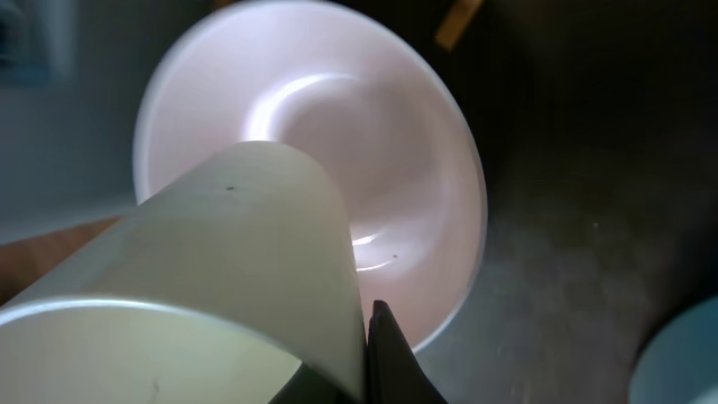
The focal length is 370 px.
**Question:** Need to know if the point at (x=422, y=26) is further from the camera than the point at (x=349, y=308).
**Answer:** yes

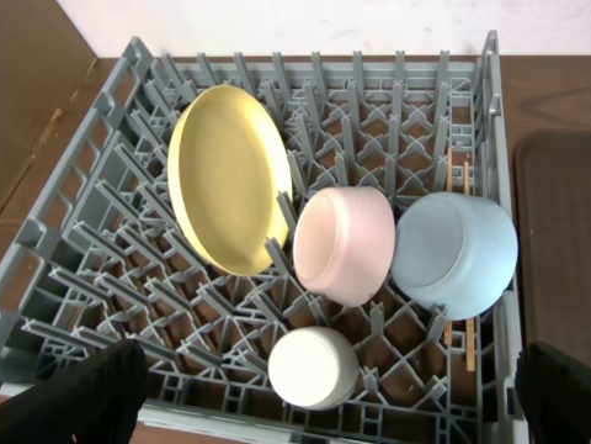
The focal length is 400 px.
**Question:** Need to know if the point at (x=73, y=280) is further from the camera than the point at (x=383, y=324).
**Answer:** yes

